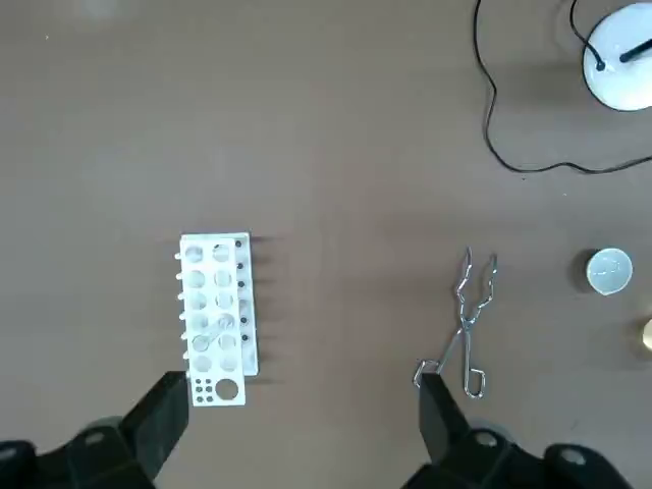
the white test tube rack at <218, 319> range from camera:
19.9 inches.
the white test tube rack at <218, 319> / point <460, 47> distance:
19.7 inches.
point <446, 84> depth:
22.0 inches.
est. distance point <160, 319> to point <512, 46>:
25.7 inches.
